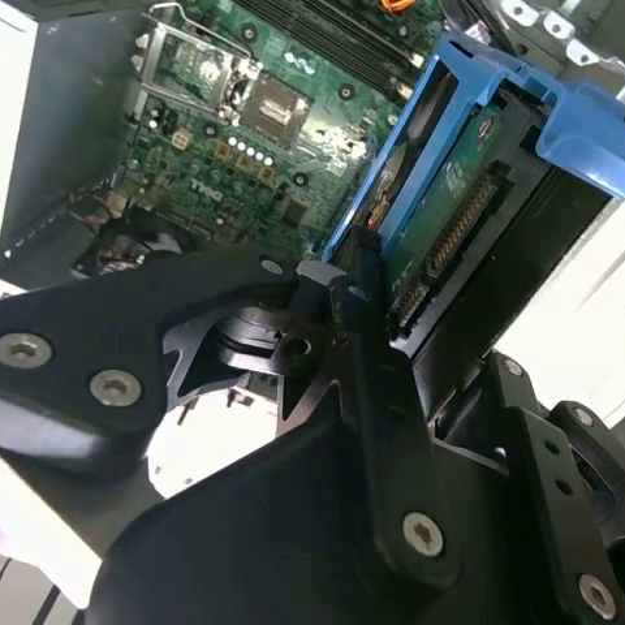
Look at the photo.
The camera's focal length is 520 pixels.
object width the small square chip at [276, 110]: 4.2 cm
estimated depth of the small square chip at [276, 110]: 37.4 cm
